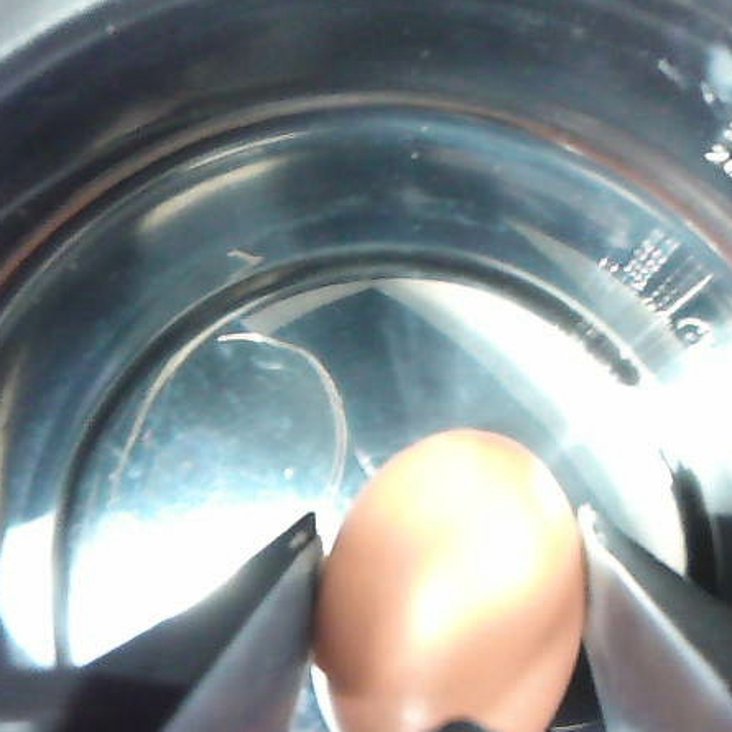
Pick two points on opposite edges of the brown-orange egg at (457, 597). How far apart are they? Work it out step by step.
Actual span ~ 4.3 cm
Edge pixels: (315, 633), (584, 567)
Span in pixels = sqrt((584 - 315)**2 + (633 - 567)**2) = 277 px
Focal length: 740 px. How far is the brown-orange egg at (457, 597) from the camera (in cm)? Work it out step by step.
Depth = focal length * actual span / span in pixels = 740 * 4.3 / 277 = 11.5 cm
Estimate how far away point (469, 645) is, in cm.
10.5
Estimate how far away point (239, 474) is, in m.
0.177
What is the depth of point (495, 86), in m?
0.135
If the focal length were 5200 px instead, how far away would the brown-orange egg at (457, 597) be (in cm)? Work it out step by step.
Depth = focal length * actual span / span in pixels = 5200 * 4.3 / 277 = 80.7 cm
